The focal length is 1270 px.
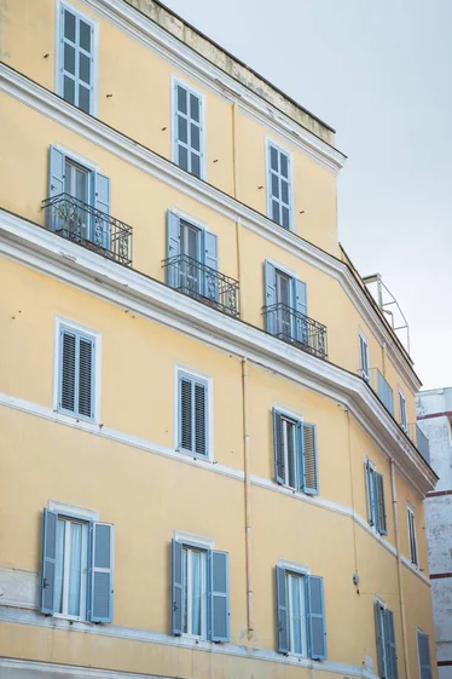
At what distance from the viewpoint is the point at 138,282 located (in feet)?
79.8

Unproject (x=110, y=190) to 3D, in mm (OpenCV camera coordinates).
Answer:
(-2283, -2940, 25077)

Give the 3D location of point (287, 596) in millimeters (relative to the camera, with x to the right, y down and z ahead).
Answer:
(1268, 5324, 26346)

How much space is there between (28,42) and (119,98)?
2.51m

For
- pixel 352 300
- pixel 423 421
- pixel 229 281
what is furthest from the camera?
pixel 423 421

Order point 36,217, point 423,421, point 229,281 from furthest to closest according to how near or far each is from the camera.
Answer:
point 423,421, point 229,281, point 36,217

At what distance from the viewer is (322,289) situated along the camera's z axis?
30.6 m

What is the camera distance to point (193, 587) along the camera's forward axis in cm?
2421

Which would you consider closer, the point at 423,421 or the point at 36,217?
the point at 36,217

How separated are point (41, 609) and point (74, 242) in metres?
6.59

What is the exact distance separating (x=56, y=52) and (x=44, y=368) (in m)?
6.53

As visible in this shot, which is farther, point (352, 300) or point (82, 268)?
point (352, 300)

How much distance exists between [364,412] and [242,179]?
6.65 m

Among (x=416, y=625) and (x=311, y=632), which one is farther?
(x=416, y=625)

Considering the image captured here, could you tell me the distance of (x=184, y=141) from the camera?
27467 millimetres

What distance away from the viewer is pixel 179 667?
2325 cm

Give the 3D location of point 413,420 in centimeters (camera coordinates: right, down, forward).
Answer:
(586, 252, 3950)

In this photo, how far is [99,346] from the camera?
23.6 metres

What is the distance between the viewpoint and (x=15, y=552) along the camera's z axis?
20.7m

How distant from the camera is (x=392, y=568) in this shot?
3253 cm

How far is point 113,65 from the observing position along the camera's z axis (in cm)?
2597

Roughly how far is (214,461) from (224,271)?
14.5 ft

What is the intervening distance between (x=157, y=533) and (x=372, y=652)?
8.10 m
